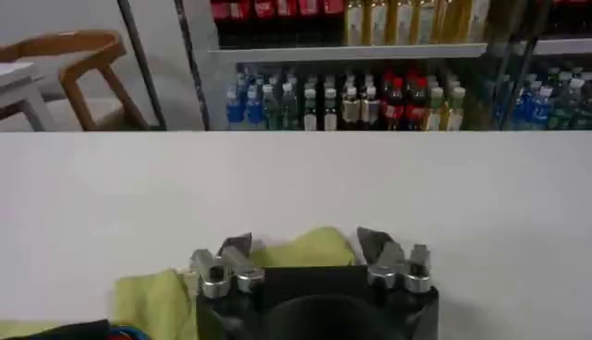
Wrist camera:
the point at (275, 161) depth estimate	0.316 m
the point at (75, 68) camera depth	1.054 m
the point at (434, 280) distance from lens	0.191 m
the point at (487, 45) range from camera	0.932 m
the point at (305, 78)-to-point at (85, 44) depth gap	0.201 m
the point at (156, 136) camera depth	0.380 m
